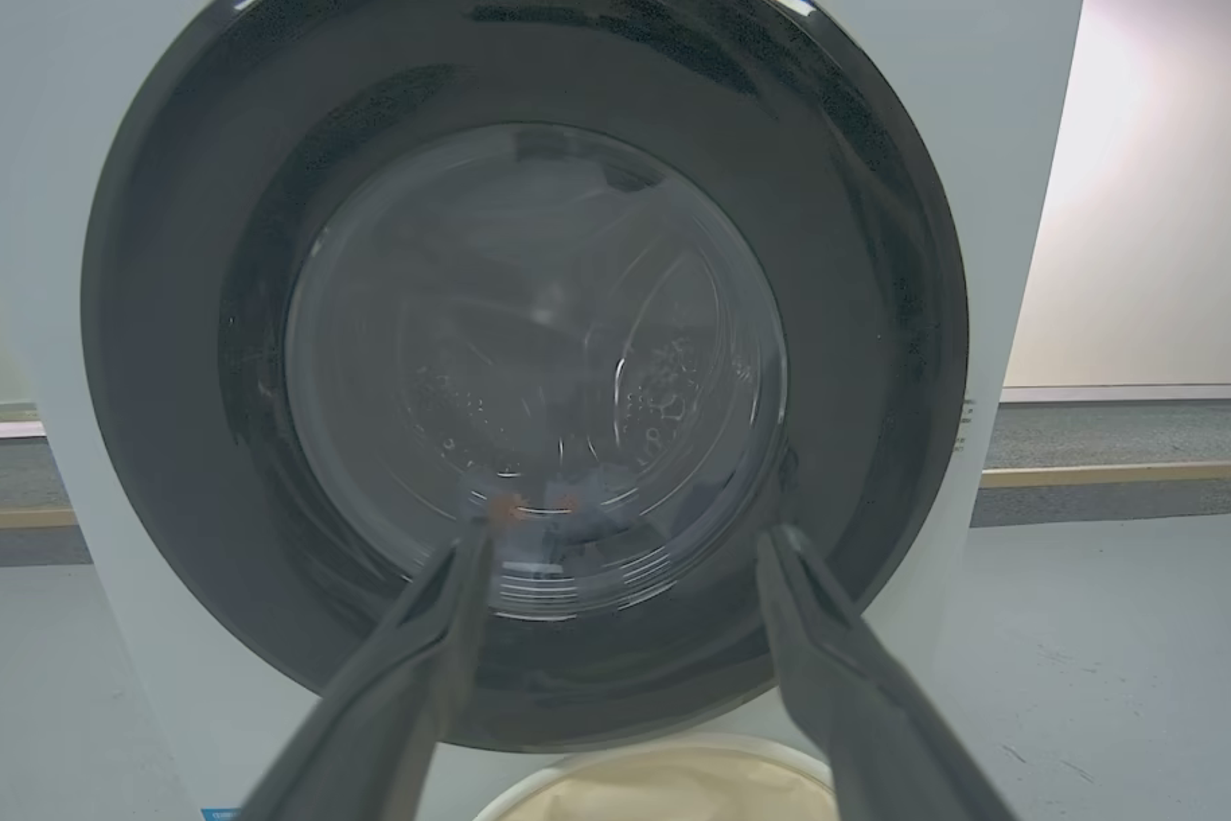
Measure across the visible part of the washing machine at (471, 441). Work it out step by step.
Actual span ≈ 58.6 cm
Opposite edges: (50, 441), (986, 441)
Span in pixels = 986 - 50 = 936 px
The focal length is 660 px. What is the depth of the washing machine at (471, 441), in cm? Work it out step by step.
Depth = focal length × actual span / span in pixels = 660 × 58.6 / 936 = 41.3 cm
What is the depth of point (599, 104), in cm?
33.1
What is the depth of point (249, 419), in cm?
38.7
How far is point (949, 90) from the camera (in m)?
0.348
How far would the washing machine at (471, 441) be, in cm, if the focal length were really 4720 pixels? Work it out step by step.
Depth = focal length × actual span / span in pixels = 4720 × 58.6 / 936 = 295.5 cm
